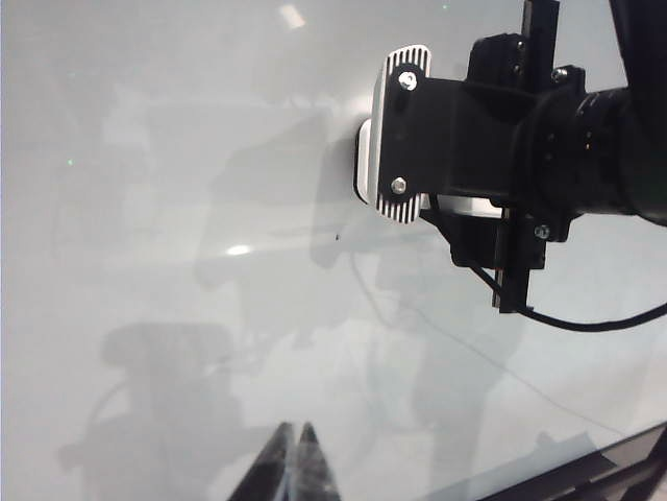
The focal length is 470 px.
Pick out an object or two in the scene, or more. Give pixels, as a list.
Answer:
- eraser [363,161]

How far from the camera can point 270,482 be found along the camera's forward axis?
0.264 feet
